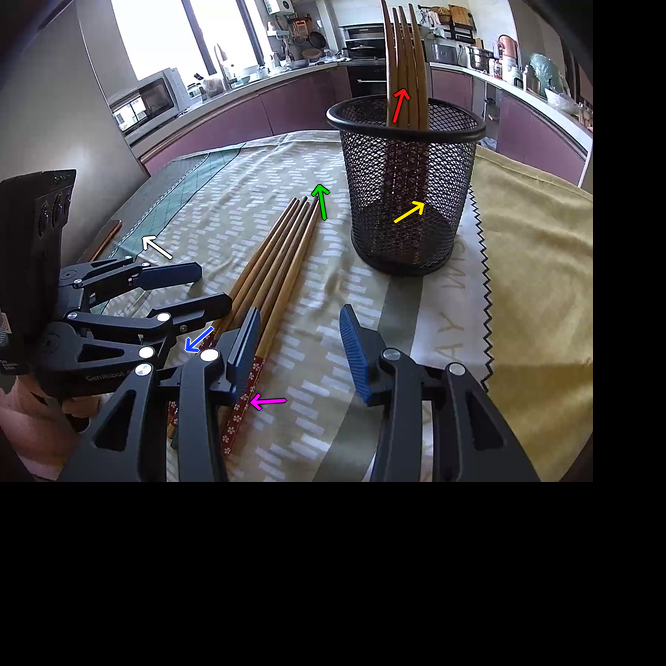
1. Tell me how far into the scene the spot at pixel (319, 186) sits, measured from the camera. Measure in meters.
0.229m.
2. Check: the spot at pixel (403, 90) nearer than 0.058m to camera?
No.
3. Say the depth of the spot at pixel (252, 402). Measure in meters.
0.109m.
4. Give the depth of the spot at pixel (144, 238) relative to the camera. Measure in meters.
0.263m.
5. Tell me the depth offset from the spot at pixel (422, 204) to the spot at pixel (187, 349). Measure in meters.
0.044m.
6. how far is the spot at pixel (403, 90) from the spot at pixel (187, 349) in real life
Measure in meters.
0.234m.
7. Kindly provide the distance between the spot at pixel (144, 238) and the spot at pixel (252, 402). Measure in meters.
0.265m.
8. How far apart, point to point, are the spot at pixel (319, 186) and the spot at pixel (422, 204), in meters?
0.145m.
